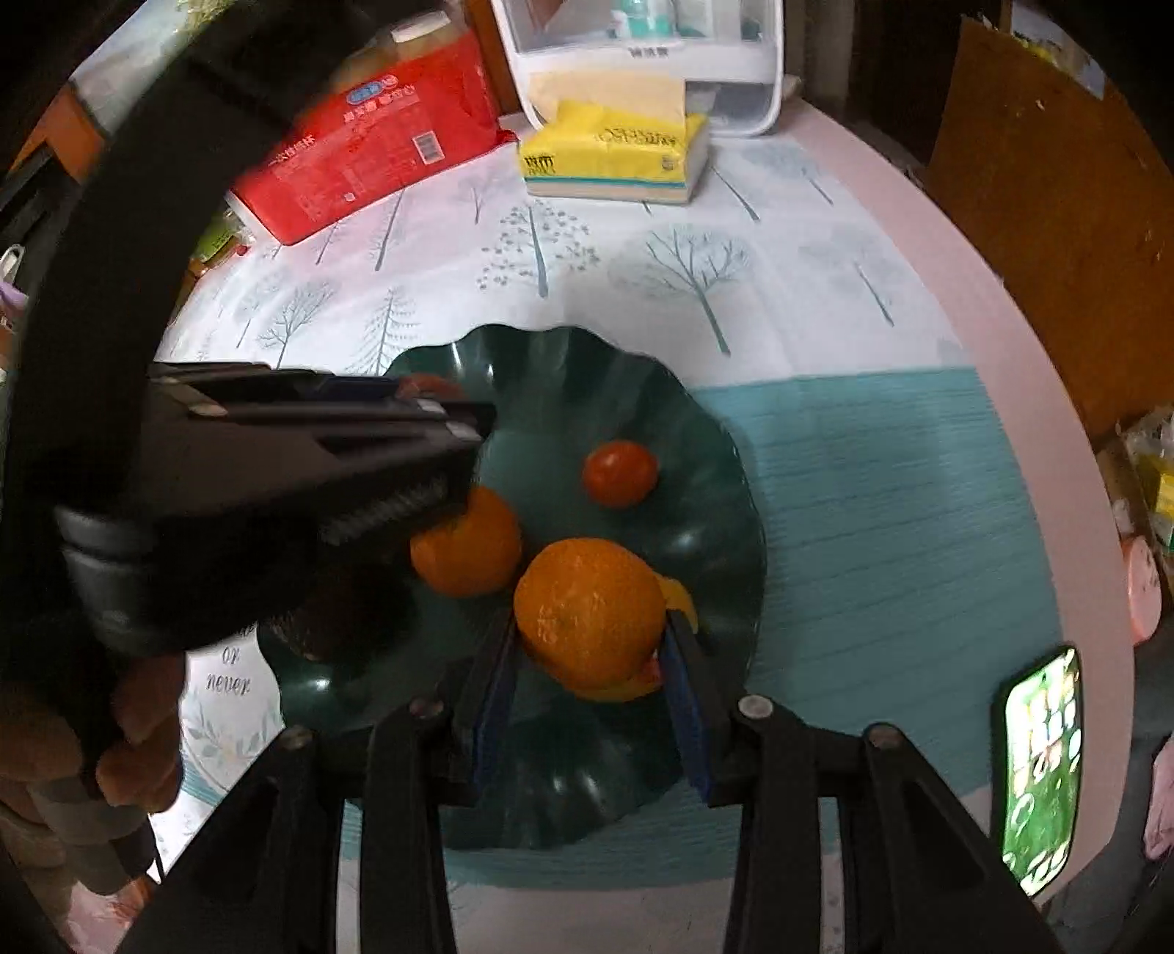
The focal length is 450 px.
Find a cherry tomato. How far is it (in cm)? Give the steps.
Location: (621, 468)
Endpoints: (582, 474), (657, 474)
Size in pixels = 657 - 582 = 75 px
Real size ≈ 3.0 cm
Distance = focal length · real size / size in pixels = 450 · 3.0 / 75 = 18.0 cm
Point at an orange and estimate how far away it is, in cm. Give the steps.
Location: (470, 555)
Endpoints: (430, 586), (514, 515)
Size in pixels = √((514 - 430)² + (586 - 515)²) = 110 px
Real size ≈ 4.2 cm
Distance = focal length · real size / size in pixels = 450 · 4.2 / 110 = 17.2 cm
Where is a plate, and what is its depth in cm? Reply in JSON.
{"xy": [577, 766], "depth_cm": 14.8}
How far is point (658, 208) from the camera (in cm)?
27.4
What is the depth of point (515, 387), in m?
0.216
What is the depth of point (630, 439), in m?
0.196
